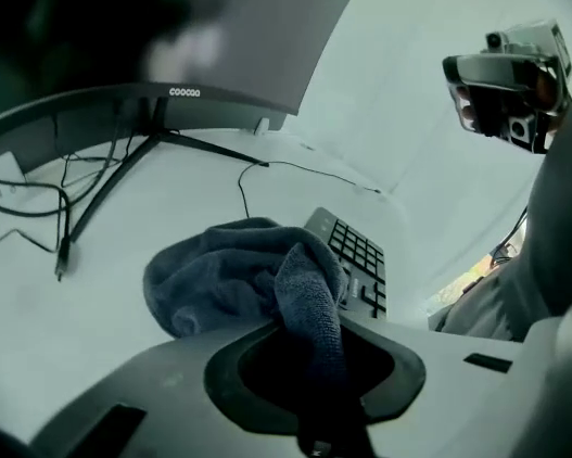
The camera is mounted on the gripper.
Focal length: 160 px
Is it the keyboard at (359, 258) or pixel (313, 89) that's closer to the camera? the keyboard at (359, 258)
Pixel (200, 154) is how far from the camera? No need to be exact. 272 millimetres
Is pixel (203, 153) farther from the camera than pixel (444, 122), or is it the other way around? pixel (444, 122)
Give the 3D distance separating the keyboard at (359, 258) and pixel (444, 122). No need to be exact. 761 millimetres
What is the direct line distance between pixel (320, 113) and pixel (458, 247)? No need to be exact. 959 millimetres
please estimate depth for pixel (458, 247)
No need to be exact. 559 millimetres
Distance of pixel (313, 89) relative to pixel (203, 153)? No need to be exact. 674 millimetres
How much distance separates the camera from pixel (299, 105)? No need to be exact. 372 millimetres
